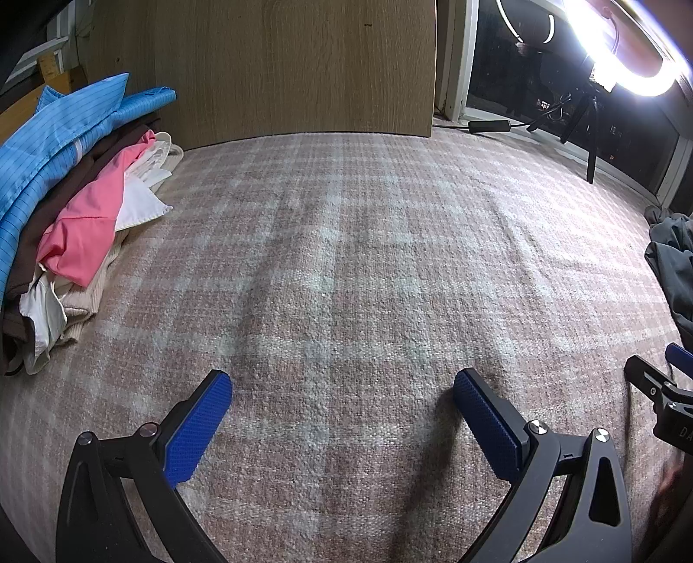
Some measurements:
Question: how far away is the point at (406, 491) from the camera in this shot
Reply in plain English.
Answer: It's 9.0 centimeters away.

Question: Please report how much more distance separates the camera from the point at (340, 103) than from the point at (128, 414). Reply in plain English.
Answer: It's 16.8 centimeters farther away.

Question: For my depth test, please say which of the point at (458, 202) and the point at (315, 135) is the farther object. Reply in plain English.
Answer: The point at (315, 135) is farther.

Question: Using depth, how far is the point at (340, 103) from the point at (128, 414)? Reply in plain English.
Answer: Roughly 36.6 centimeters in a straight line.

Question: How far is the point at (367, 380) from where the picture was taken? Reply in plain English.
Answer: Around 12.4 centimeters.

Question: How much is the distance from the point at (406, 491) to the point at (531, 279)? Reply in plain English.
Answer: ~16.6 centimeters

